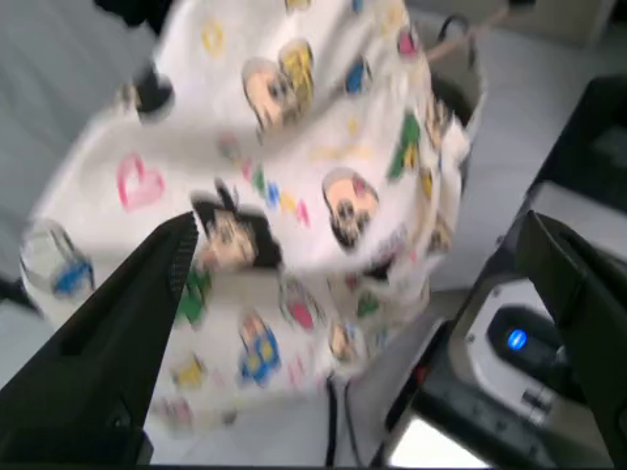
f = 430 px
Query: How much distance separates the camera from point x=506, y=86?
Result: I'd say 1547 millimeters.
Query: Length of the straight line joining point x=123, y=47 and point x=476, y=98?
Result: Approximately 1166 millimeters.
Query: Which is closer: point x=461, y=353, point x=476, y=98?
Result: It looks like point x=461, y=353 is nearer.
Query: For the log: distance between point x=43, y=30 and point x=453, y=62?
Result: About 1170 millimeters apart.
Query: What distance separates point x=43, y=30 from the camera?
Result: 1251 millimeters from the camera.
